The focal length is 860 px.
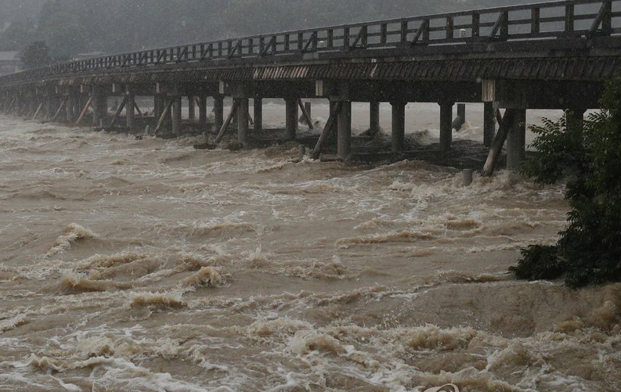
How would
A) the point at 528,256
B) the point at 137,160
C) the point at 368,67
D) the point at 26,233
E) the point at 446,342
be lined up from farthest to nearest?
the point at 137,160 > the point at 368,67 > the point at 26,233 > the point at 528,256 > the point at 446,342

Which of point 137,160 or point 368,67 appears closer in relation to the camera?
point 368,67

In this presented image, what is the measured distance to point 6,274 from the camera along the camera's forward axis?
12.9 m

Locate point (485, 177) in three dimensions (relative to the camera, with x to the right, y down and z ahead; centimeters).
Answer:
(411, -44, 2023)

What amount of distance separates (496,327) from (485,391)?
1.81m

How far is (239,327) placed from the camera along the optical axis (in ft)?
33.5

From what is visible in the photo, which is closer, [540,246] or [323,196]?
[540,246]

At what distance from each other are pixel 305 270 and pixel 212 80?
24015 millimetres

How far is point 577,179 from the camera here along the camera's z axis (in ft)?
38.7

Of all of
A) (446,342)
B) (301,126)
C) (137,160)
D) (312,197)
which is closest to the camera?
(446,342)

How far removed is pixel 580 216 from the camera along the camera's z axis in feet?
37.3

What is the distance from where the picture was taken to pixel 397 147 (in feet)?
97.7

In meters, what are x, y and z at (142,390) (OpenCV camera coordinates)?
(-1.65, 1.91, 8.47)

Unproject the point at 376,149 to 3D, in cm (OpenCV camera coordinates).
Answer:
(247, -176, 3241)

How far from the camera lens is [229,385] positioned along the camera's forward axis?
337 inches

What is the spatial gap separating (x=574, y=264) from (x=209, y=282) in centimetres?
496

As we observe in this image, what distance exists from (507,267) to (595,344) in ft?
10.4

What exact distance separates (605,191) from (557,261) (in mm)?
1207

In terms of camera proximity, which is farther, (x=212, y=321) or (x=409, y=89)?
(x=409, y=89)

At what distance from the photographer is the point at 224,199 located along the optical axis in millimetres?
20442

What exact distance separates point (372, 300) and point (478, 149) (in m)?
21.4

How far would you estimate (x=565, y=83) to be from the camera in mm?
20096

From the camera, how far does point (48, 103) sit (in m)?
68.9
